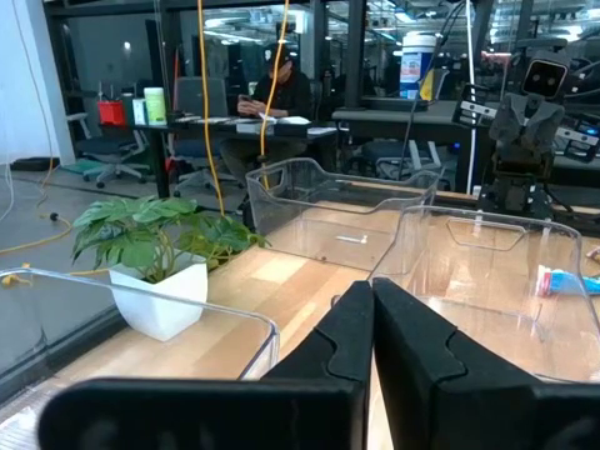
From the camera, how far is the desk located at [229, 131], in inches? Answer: 93.9 in.
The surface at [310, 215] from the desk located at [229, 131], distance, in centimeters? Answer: 194.9 cm.
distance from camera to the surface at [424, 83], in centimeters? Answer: 134.8 cm.
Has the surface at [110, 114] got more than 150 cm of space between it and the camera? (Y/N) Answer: Y.
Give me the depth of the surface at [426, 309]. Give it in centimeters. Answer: 8.4 cm.
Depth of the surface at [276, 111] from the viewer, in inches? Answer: 107.8 in.
